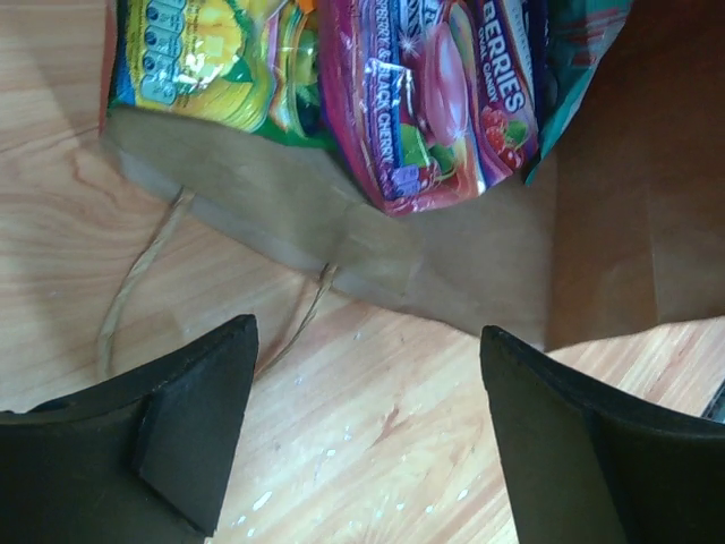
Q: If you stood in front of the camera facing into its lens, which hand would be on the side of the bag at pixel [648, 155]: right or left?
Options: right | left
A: left
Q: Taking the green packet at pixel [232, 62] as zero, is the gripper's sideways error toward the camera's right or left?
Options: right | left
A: right
